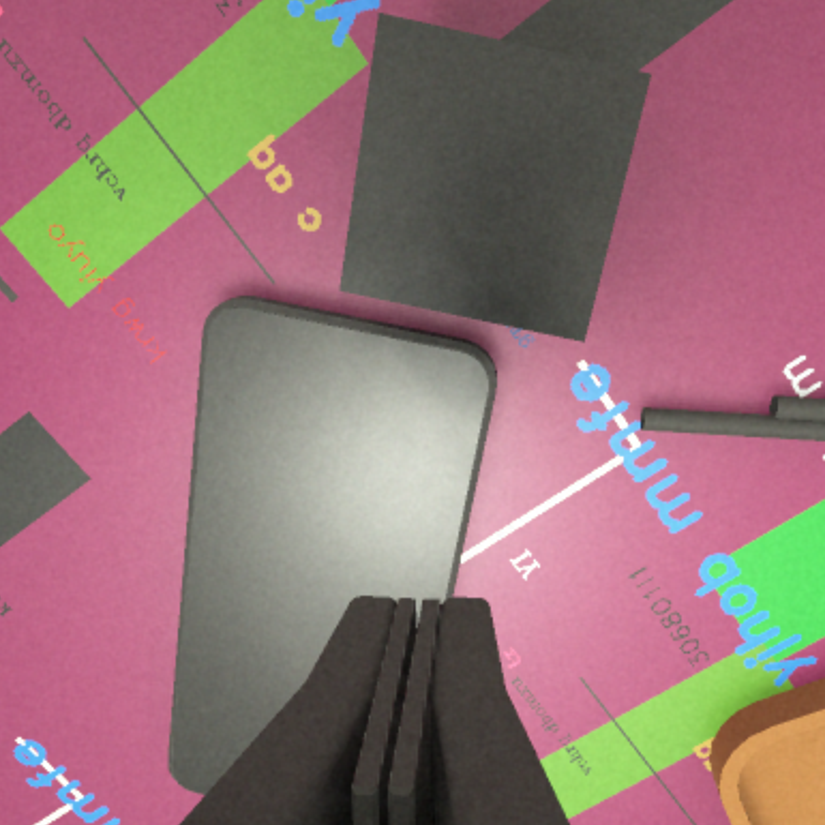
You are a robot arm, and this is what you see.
What planar move lines the claw up with the point at 256,24, no forward motion? Answer in a sentence.
Answer: The lateral and vertical move bringing the gripper in line with the point at 256,24 is 4.3 cm to the left and 9.7 cm up.
how far sideways is the cube from the tool tip
Answer in a sentence.
Answer: Centering the tool tip on the cube calls for a sideways translation of 0.9 cm to the right.
How far should the end effector advance along its axis to be level with the cube? Answer in a sentence.
Answer: The approach-axis offset between the TCP and the cube is 5.1 cm.
I need to line up with the phone. How far sideways? Answer in a sentence.
Answer: To be in line with the phone, the fingertips should slide 3.6 cm to the left.
Is the point at 410,361 leftward or rightward of the gripper? Tell me briefly.
Answer: The point at 410,361 is positioned to the gripper's left.
